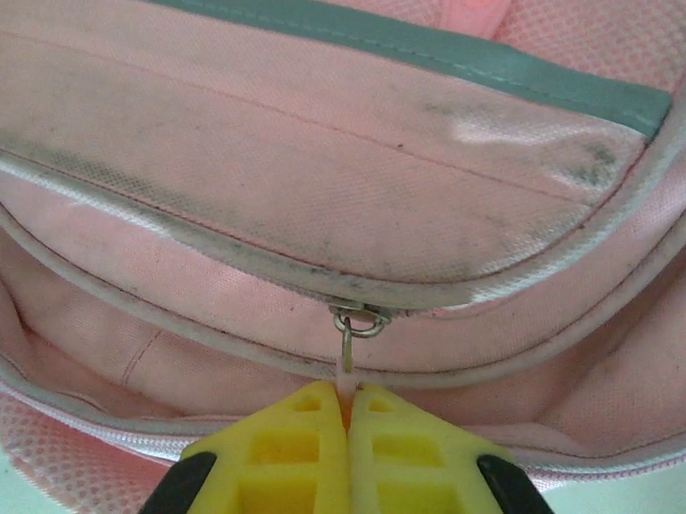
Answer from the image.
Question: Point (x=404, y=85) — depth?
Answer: 0.091 m

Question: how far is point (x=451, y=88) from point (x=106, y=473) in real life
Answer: 0.133 m

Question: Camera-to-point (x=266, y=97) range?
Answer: 0.098 m

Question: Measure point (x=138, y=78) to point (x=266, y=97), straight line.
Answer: 0.038 m

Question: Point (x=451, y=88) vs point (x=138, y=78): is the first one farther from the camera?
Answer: no

